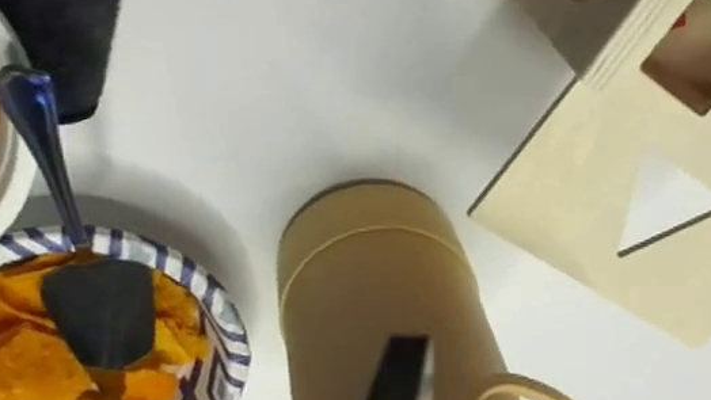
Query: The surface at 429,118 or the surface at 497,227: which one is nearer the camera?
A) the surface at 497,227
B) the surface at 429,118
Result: A
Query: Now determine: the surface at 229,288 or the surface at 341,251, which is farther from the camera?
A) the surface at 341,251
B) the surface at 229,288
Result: B
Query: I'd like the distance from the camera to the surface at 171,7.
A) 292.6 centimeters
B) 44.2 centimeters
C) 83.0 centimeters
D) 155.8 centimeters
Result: B
